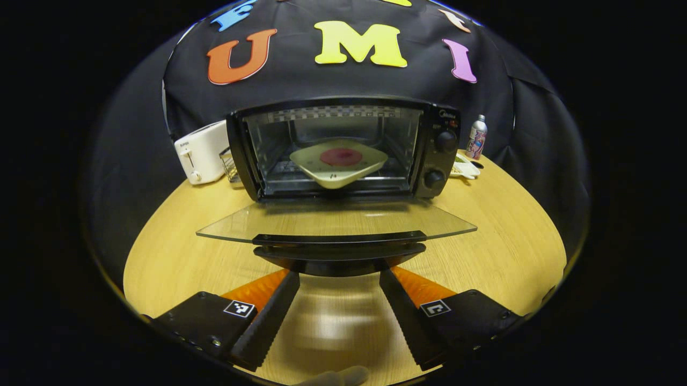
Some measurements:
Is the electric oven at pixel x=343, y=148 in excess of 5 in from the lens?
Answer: yep
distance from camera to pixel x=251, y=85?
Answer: 403 mm
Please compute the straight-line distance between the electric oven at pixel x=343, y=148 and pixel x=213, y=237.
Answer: 295 mm
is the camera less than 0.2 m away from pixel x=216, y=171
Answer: nope
